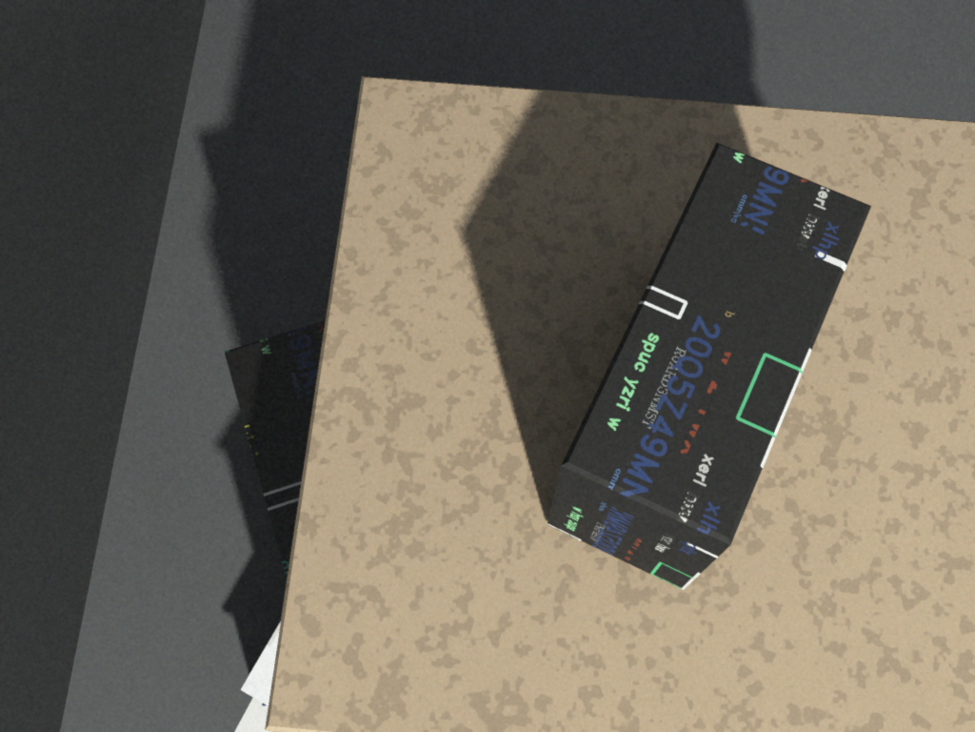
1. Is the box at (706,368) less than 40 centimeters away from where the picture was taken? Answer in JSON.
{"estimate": true}
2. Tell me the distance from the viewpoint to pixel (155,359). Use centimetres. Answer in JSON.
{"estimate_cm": 37.4}
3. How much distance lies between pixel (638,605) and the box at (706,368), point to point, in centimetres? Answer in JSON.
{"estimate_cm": 5.7}
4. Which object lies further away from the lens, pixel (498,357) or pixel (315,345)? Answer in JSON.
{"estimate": "pixel (315,345)"}
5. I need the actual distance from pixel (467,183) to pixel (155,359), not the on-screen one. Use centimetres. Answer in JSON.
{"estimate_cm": 17.0}
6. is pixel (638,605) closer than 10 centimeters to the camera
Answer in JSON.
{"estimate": false}
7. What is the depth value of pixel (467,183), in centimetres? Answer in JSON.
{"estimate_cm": 24.8}
